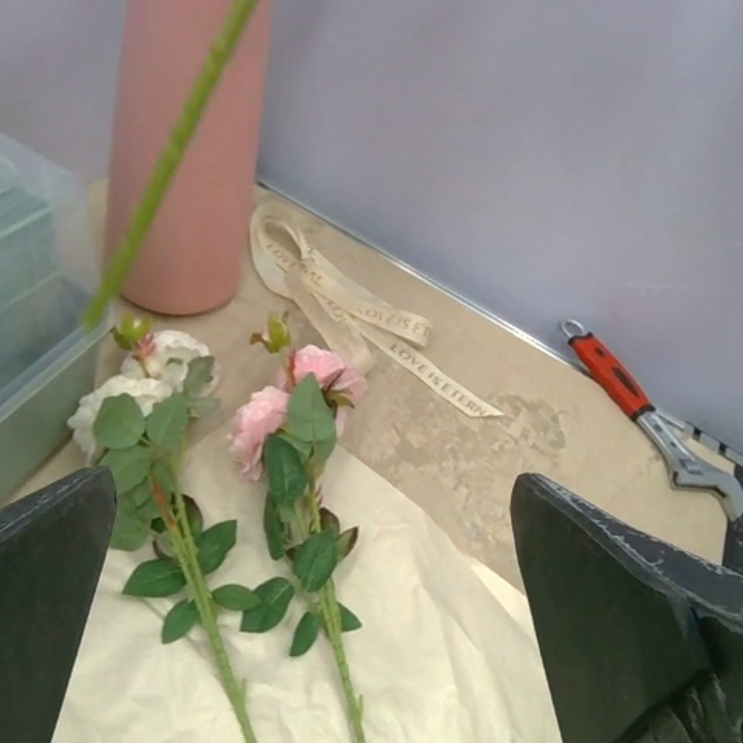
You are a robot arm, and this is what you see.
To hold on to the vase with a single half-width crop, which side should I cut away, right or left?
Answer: Right.
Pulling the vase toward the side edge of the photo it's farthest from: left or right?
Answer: Right.
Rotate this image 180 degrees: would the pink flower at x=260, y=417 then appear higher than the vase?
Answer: Yes.
